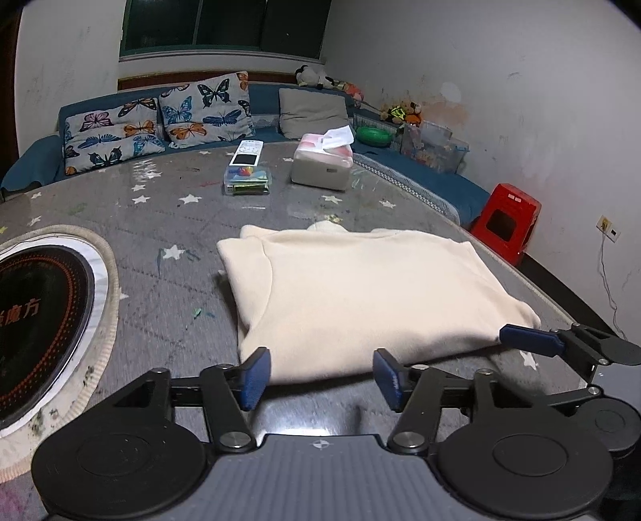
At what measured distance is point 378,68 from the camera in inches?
84.30

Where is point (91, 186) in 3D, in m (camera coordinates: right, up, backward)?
(-0.364, 0.149, -0.348)

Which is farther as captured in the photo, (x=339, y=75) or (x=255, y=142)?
(x=339, y=75)

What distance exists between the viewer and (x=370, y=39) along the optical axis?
206.4 centimetres

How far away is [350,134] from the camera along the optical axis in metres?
0.450

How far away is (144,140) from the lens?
1337mm

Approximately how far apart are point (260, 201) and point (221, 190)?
2.45 inches

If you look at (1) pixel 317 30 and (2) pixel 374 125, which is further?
(1) pixel 317 30

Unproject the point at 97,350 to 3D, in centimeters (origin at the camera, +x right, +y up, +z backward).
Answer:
(-16.2, -5.0, -16.6)

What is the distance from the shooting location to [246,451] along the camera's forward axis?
0.057m

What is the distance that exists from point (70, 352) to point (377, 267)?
10.46 inches

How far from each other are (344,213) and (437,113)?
6.956 feet

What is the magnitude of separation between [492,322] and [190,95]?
1.972 metres

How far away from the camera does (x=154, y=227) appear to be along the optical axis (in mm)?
292

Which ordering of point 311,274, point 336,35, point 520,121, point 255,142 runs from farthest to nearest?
point 336,35, point 520,121, point 255,142, point 311,274

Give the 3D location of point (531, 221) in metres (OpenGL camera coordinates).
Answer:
(1.190, 0.336, -1.369)

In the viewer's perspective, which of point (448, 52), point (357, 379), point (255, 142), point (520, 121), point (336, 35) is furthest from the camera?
point (336, 35)

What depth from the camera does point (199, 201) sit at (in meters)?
0.350

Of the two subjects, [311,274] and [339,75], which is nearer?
[311,274]

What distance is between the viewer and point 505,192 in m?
1.415

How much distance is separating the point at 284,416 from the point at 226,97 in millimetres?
2014

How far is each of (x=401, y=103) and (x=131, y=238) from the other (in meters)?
2.496

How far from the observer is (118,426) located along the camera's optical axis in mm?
54
